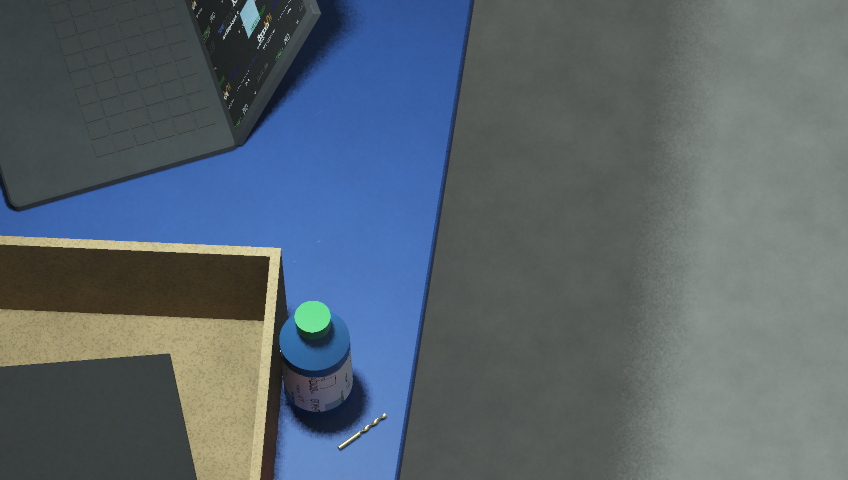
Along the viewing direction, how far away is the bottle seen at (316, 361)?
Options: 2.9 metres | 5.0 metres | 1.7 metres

2.9 metres

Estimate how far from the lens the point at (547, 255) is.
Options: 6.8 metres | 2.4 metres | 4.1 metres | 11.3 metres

4.1 metres

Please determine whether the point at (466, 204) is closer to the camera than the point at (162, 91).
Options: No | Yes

No

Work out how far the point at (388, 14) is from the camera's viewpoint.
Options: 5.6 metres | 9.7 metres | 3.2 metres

3.2 metres

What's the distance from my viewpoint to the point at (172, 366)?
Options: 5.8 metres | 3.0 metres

3.0 metres

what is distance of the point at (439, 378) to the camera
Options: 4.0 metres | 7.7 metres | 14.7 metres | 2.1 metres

4.0 metres

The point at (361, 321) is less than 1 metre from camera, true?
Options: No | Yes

No

